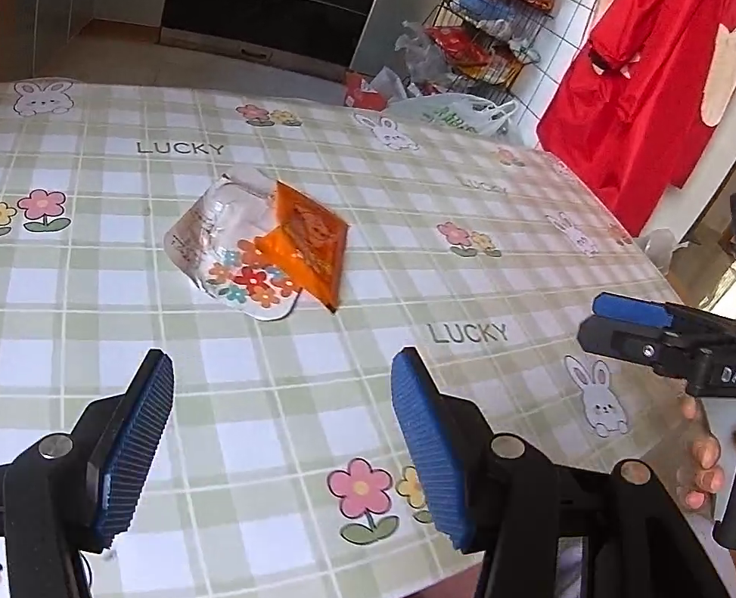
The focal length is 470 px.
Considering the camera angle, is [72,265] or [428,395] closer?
[428,395]

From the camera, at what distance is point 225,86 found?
1.607 metres

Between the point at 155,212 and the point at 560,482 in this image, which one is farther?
the point at 155,212

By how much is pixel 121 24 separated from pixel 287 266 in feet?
6.434

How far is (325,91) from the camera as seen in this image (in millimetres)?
1903

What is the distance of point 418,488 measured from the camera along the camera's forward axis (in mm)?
280

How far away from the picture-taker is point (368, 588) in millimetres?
224

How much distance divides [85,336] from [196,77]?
65.66 inches

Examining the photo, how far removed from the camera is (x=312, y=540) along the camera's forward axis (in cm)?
23.2

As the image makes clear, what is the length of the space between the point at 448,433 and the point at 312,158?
1.497ft

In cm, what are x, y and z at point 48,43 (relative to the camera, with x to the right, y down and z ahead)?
(-100.2, -80.7, 105.7)

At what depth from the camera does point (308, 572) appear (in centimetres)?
21.8

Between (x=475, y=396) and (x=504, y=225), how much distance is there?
0.292 meters

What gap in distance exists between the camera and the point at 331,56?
196.3cm

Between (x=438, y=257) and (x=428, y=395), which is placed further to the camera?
(x=438, y=257)

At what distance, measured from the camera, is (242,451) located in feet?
0.822

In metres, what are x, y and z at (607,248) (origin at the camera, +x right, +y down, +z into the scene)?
(0.392, -0.067, 0.680)

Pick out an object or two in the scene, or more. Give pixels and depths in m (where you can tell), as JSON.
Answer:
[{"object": "orange snack wrapper", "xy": [307, 242], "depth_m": 0.359}, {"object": "wire rack", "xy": [498, 13]}, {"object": "floor", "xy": [232, 69], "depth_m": 1.742}, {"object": "red apron", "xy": [661, 36]}]
